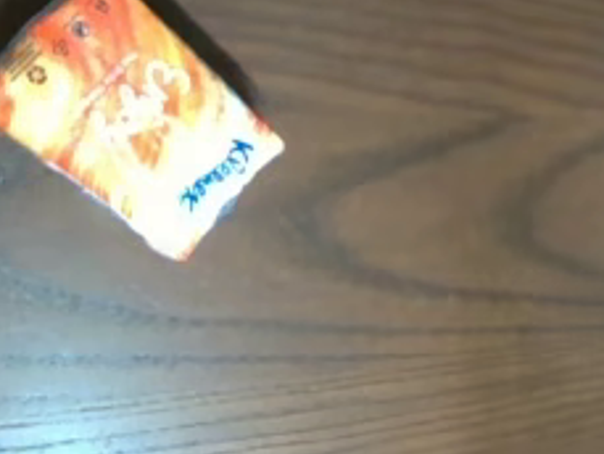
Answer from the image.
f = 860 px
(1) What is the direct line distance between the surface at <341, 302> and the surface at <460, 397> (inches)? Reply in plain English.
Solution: Measured point to point, the surface at <341, 302> and the surface at <460, 397> are 2.9 inches apart.
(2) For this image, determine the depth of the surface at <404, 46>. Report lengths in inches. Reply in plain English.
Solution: The surface at <404, 46> is at a depth of 12.3 inches.
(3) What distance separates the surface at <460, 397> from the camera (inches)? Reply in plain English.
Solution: From where the picture was taken, the surface at <460, 397> is about 13.9 inches away.
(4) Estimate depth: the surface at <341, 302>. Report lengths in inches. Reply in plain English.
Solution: From the lens, the surface at <341, 302> is about 12.8 inches away.
